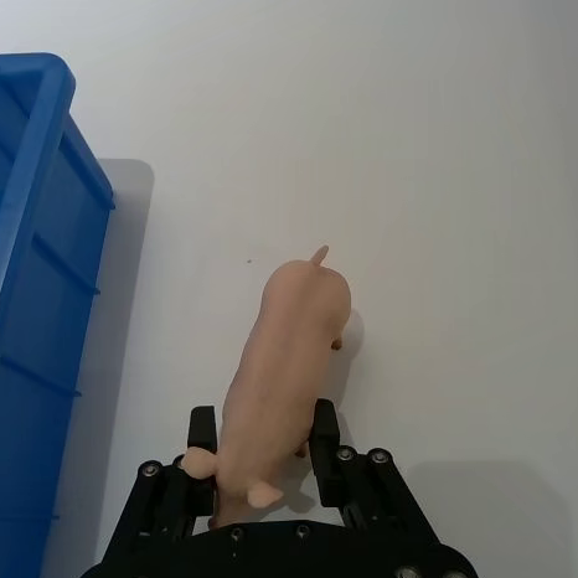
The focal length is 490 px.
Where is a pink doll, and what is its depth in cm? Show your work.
Location: (287, 347)
Edge pixels: (213, 520), (333, 270)
Apparent size = √((333 − 213)² + (520 − 270)²) = 277 px
Real size ≈ 9.1 cm
Distance = focal length × real size / apparent size = 490 × 9.1 / 277 = 16.1 cm
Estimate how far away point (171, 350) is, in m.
0.211
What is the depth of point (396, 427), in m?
0.186
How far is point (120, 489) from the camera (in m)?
0.190
